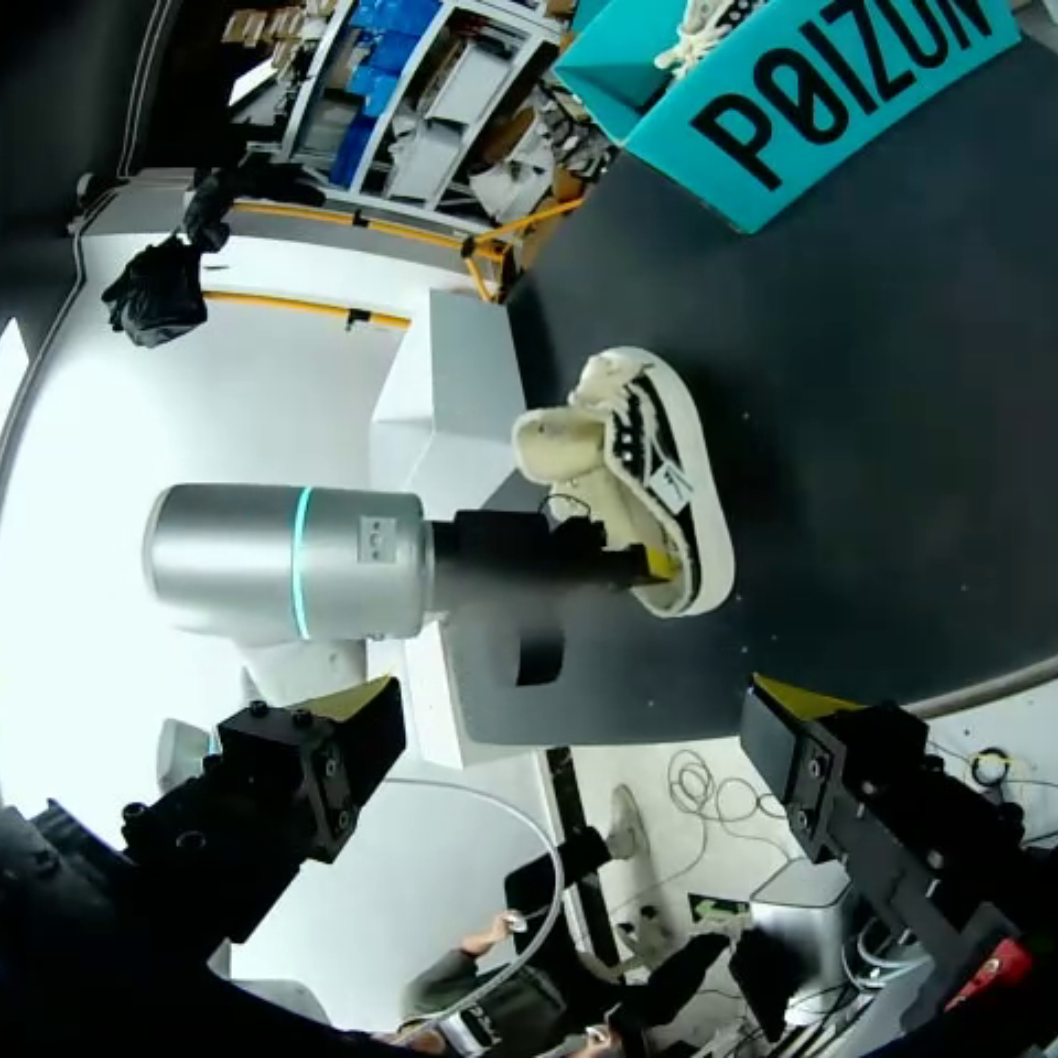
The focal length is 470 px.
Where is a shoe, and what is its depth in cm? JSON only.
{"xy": [640, 479], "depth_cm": 33.7}
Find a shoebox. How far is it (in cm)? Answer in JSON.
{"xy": [752, 153], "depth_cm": 25.1}
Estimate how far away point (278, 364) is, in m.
1.677
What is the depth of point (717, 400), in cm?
37.6
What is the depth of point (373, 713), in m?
0.093
